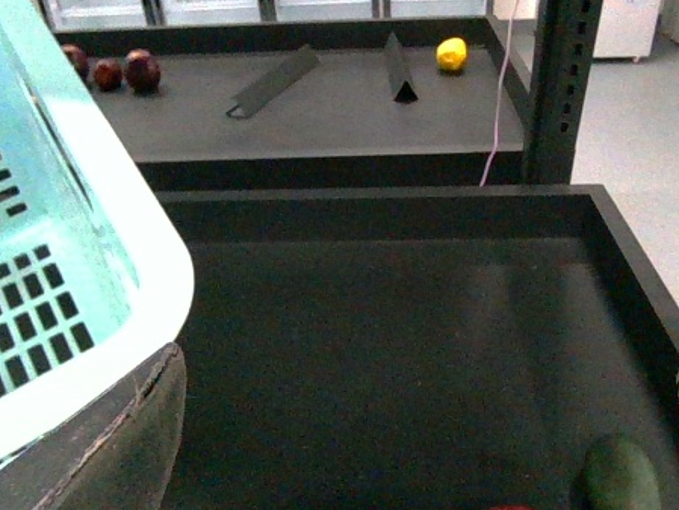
<question>If something struck the green avocado-like fruit at x=625, y=497 on its left as seen in the photo, would the green avocado-like fruit at x=625, y=497 move toward the middle or the edge of the frame?</question>
<answer>The edge</answer>
<question>From the camera's perspective, should a hand pushing the green avocado-like fruit at x=625, y=497 sideways toward the gripper start on its right or left side?</question>
<answer>Right</answer>
